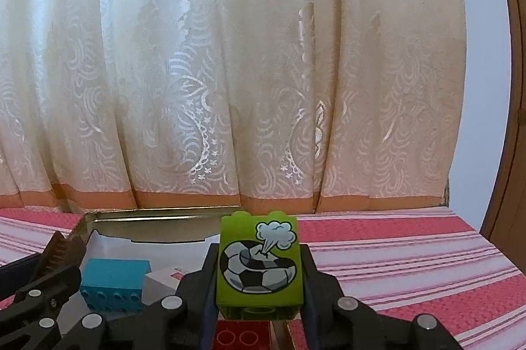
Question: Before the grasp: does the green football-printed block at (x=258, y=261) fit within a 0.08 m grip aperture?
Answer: yep

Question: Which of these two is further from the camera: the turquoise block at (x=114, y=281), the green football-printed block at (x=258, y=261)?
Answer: turquoise block

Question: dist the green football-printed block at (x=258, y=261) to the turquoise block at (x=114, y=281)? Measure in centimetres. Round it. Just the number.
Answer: 17

